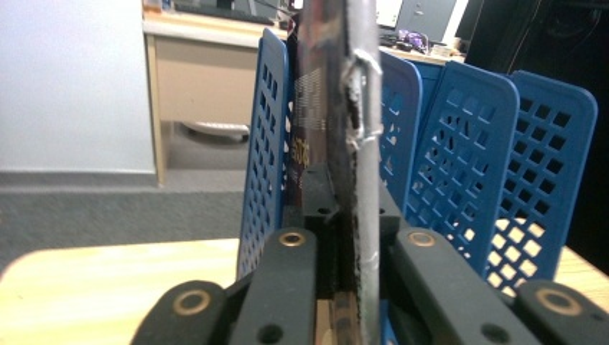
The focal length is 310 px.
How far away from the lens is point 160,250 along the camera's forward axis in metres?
0.38

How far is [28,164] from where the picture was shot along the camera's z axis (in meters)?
1.27

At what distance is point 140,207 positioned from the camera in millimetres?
1306

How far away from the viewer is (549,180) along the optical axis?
0.27m

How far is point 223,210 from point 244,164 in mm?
415

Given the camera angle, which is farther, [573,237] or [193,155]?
[193,155]

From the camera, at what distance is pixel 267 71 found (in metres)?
0.20

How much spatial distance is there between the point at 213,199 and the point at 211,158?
362 millimetres

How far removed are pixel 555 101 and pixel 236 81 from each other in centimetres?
122.3

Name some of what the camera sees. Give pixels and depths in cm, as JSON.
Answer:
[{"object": "drawer", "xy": [197, 79], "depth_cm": 128.1}]

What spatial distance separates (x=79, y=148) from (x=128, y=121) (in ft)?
0.78

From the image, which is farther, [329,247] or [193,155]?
[193,155]

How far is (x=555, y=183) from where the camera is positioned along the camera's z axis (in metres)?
0.27

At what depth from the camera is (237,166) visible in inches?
67.59

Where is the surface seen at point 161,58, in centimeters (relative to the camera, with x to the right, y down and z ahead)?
(-55.5, -44.3, 120.1)

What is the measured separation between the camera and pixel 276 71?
0.18 metres

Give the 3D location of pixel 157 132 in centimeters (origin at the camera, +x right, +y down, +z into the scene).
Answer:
(-64.0, -17.2, 134.7)

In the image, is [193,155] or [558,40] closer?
[558,40]
